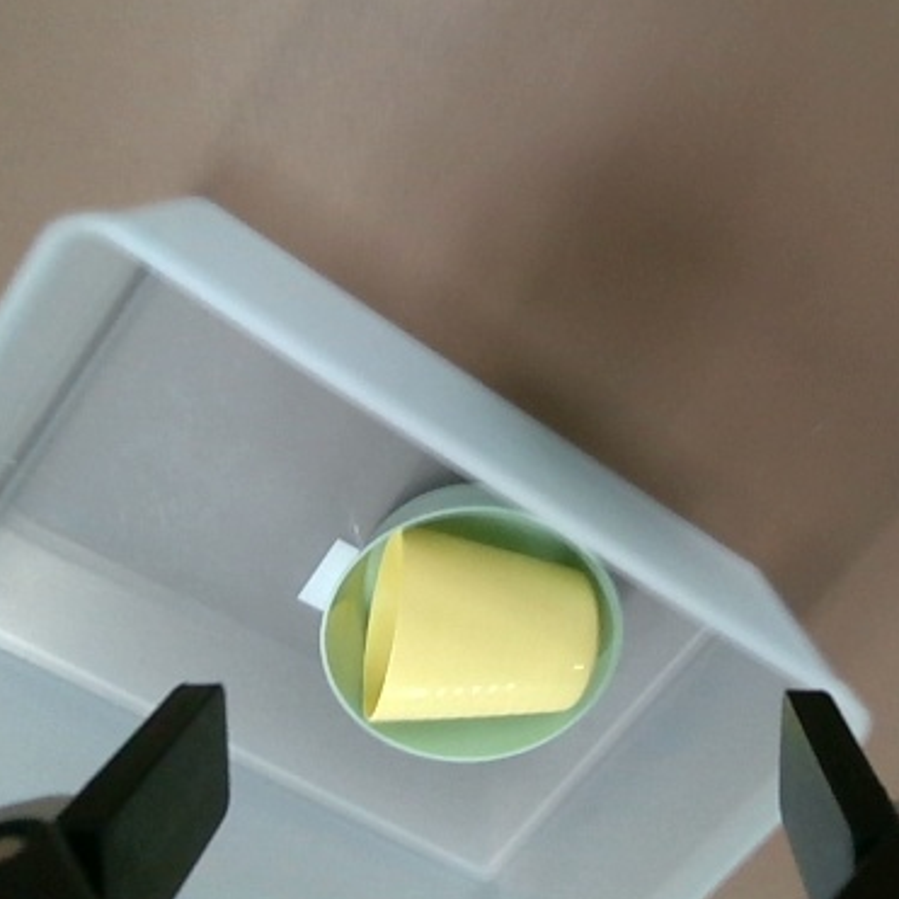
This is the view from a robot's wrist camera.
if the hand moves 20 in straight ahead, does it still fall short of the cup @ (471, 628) no
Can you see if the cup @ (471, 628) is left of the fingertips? yes
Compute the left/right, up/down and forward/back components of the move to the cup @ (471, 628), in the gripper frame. left: 1.0 in; down: 2.2 in; forward: 6.9 in
